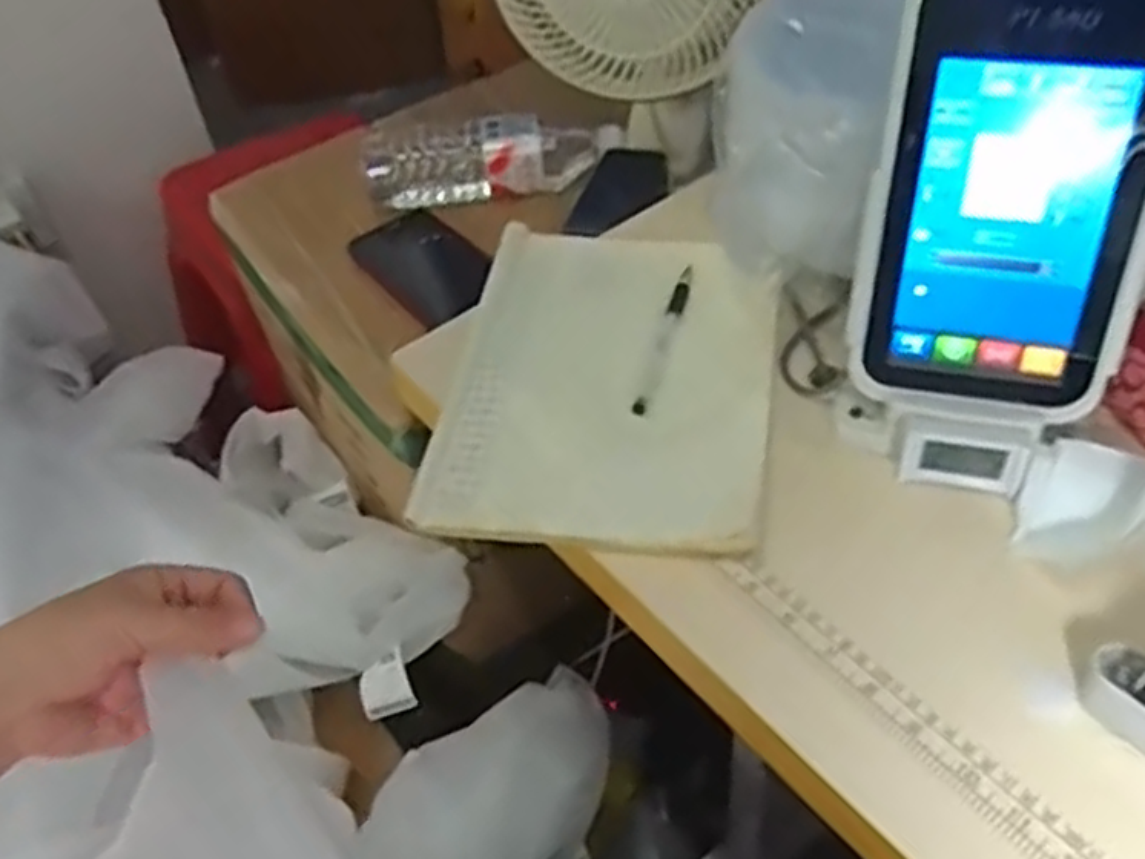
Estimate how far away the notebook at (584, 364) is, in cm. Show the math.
Endpoints: (429, 440), (768, 438)
Physical size ≈ 20.6 cm
Size in pixels = √((768 - 429)² + (440 - 438)²) = 339 px
Focal length ≈ 990 px
Depth = focal length · physical size / size in pixels = 990 · 20.6 / 339 = 60.2 cm
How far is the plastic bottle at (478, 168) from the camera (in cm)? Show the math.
Endpoints: (364, 173), (623, 141)
Physical size ≈ 22.5 cm
Size in pixels = √((623 - 364)² + (173 - 141)²) = 261 px
Depth = focal length · physical size / size in pixels = 990 · 22.5 / 261 = 85.3 cm
